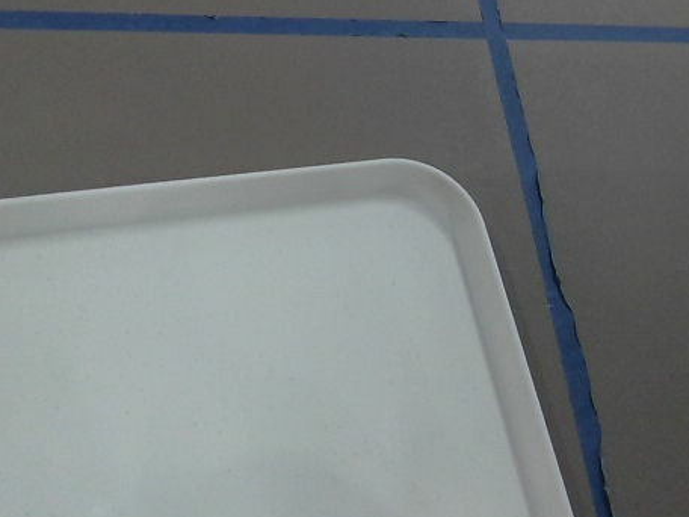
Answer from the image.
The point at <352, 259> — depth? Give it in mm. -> 278 millimeters.
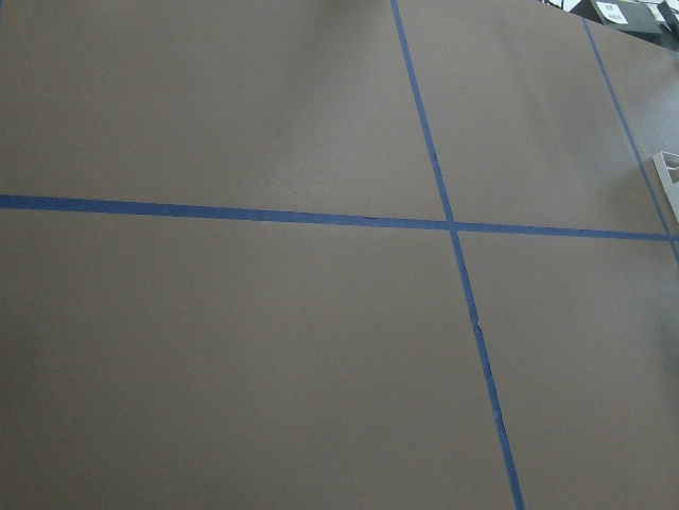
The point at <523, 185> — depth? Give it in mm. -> 583 millimeters.
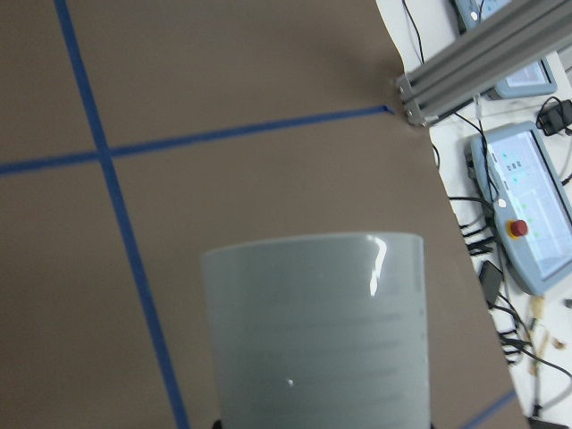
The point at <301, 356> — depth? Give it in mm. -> 110 millimeters.
